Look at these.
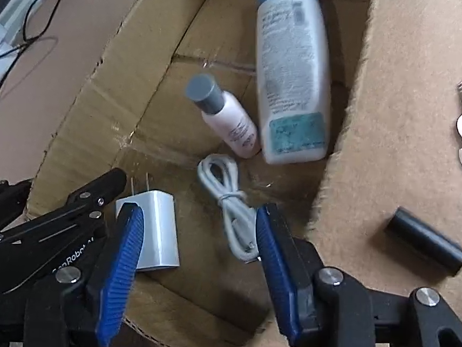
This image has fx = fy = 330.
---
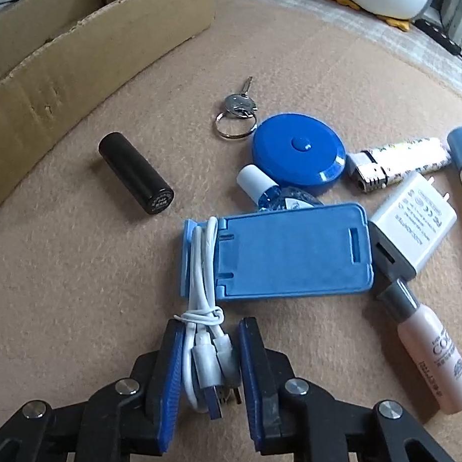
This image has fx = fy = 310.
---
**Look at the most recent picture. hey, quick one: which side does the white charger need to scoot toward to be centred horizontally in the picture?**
Left

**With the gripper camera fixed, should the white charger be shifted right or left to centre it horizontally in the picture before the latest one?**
Right

